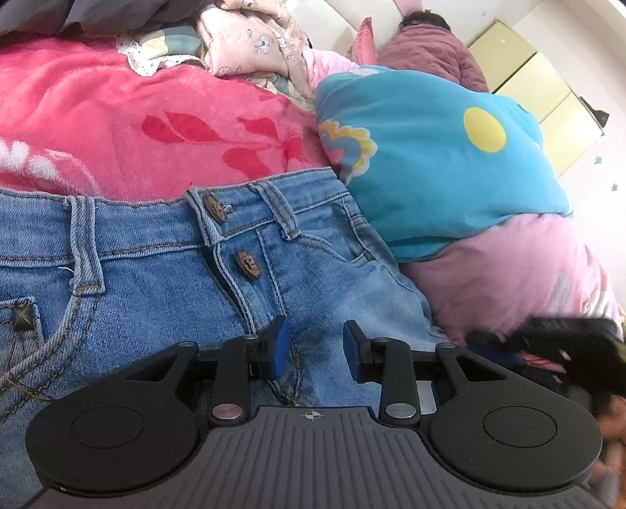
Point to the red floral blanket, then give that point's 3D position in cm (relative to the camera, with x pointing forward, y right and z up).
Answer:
(117, 125), at (15.6, -13.7, 9.3)

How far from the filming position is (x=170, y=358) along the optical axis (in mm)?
83

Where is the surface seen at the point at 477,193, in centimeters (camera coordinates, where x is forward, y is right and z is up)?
(24.4, 15.5, 6.2)

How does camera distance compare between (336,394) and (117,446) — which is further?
(336,394)

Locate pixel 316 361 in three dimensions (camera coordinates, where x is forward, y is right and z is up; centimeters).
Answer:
(16.2, 0.2, -5.9)

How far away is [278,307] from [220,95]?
0.254 meters

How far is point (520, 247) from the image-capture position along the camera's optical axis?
23.2 centimetres

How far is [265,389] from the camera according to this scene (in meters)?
0.124

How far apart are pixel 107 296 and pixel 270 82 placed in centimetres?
41.1

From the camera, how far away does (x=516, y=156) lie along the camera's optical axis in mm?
255

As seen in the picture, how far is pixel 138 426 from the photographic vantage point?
49mm

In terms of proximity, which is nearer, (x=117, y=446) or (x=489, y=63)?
(x=117, y=446)

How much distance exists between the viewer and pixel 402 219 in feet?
0.831

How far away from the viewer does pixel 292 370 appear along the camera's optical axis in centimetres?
14.7

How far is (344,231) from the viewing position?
24.9cm

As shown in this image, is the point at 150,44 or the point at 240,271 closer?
the point at 240,271

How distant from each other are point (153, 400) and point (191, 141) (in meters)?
0.210

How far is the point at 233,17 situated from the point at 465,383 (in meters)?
0.422

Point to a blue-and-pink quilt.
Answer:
(450, 156)
